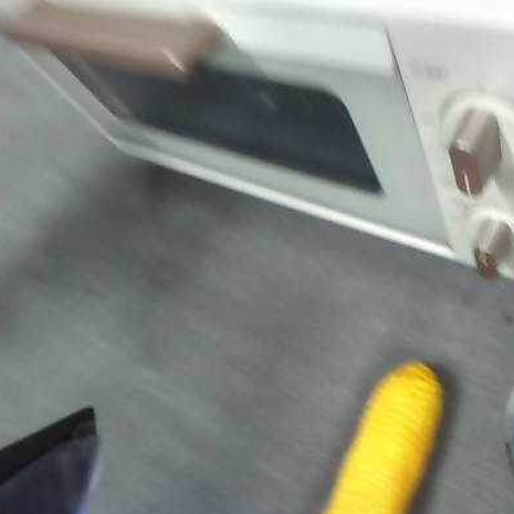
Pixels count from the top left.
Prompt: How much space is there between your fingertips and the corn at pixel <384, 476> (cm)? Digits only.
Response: 18.4

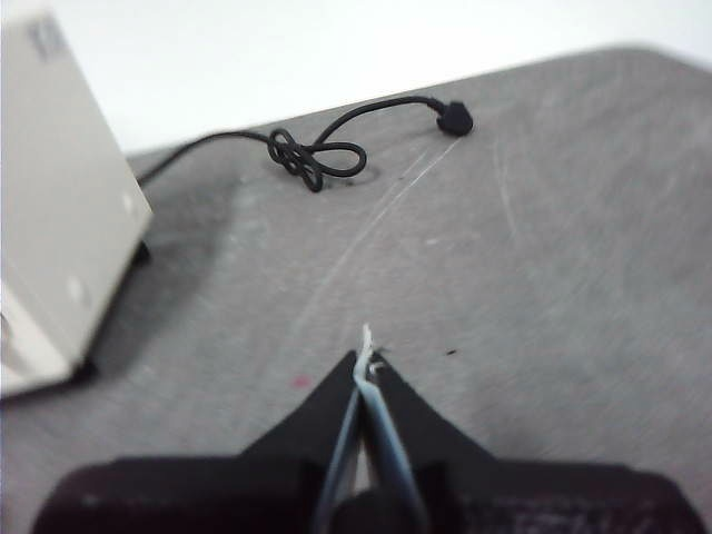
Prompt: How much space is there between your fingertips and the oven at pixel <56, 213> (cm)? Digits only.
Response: 27.5

